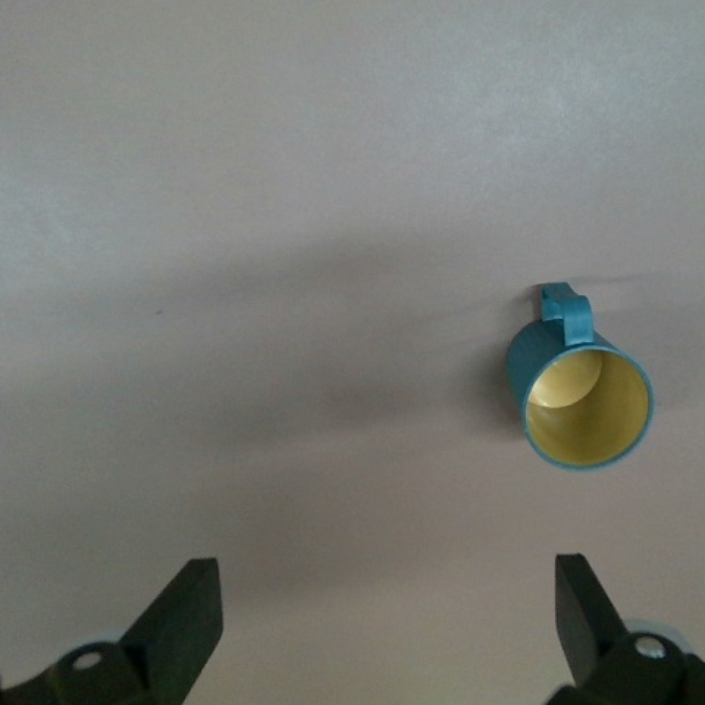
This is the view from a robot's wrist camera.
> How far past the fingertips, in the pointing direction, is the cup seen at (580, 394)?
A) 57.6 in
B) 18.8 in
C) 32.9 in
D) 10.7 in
D
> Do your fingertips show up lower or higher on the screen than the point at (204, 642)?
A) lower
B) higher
B
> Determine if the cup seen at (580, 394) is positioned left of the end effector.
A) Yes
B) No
B
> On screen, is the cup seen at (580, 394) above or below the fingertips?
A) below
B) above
B
